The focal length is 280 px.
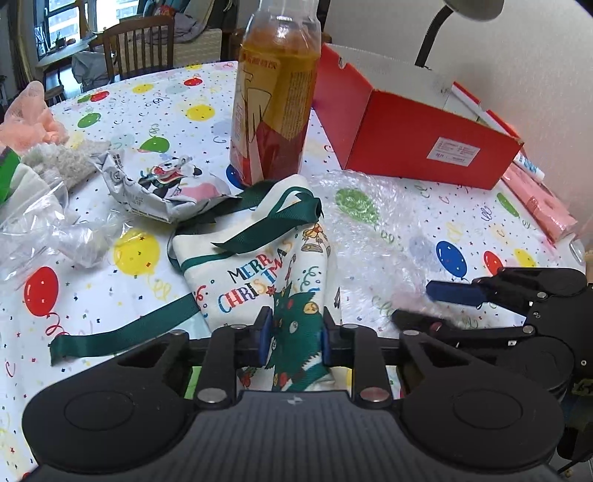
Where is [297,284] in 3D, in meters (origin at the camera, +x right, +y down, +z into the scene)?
(0.002, 0.020, 0.148)

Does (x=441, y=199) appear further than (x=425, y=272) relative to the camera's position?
Yes

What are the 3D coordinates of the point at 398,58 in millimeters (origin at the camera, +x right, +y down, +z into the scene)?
(359, -640, 737)

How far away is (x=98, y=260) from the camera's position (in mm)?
193

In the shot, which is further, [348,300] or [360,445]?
[348,300]

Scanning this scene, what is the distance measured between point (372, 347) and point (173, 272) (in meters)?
0.174

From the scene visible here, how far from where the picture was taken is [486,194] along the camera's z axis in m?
0.365

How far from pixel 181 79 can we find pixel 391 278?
1.661ft

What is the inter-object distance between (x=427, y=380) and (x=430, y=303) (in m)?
0.189

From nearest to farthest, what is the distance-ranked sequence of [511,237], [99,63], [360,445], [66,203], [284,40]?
[360,445] < [284,40] < [66,203] < [511,237] < [99,63]

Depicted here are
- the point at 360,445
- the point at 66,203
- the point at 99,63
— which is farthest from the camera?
the point at 99,63

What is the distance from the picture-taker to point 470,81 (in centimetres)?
56.9

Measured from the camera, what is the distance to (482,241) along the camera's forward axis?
29.3 cm

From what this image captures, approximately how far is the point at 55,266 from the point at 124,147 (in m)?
0.182

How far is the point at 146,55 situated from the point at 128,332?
1809 millimetres

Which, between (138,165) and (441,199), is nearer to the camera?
(138,165)

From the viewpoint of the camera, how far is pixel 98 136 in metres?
0.302

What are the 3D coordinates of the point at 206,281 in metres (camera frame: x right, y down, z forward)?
(-0.059, 0.023, 0.182)

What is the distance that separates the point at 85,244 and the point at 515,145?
20.59 inches

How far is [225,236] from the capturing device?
0.212 metres

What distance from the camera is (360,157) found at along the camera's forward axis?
0.301m

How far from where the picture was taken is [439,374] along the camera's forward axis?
0.204 feet

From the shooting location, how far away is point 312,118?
1.285ft
